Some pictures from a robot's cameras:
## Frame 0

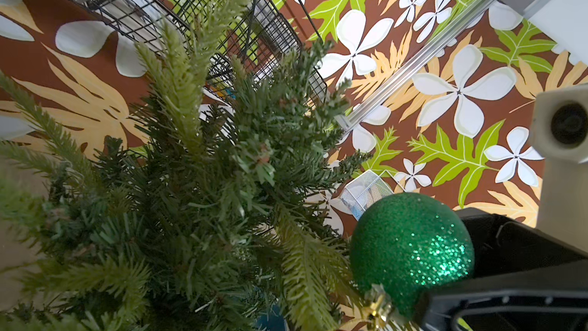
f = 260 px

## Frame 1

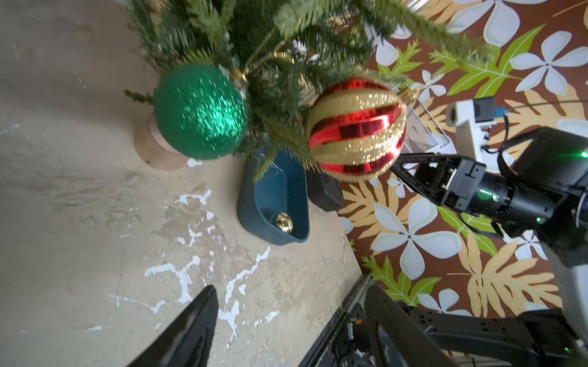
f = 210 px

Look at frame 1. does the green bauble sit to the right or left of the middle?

left

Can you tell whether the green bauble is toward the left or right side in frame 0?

right

